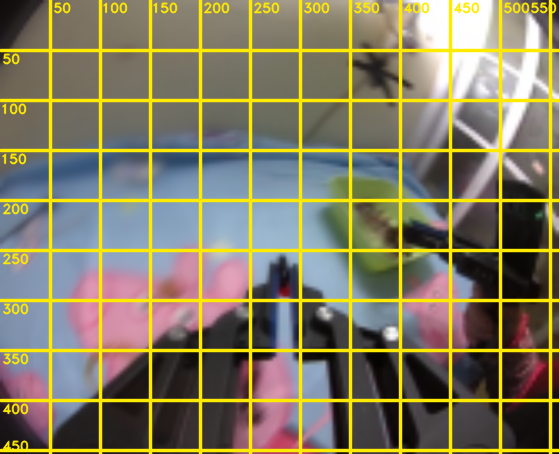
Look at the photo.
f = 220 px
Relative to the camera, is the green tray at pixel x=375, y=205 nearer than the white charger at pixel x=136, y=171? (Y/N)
N
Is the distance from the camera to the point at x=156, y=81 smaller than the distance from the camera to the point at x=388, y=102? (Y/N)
Y
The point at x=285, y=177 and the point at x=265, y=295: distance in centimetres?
31 cm
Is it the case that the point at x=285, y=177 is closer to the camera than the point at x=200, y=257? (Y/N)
N
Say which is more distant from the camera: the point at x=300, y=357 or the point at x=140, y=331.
the point at x=140, y=331
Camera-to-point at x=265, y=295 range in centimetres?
9 cm
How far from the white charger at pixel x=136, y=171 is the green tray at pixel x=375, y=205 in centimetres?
42 cm
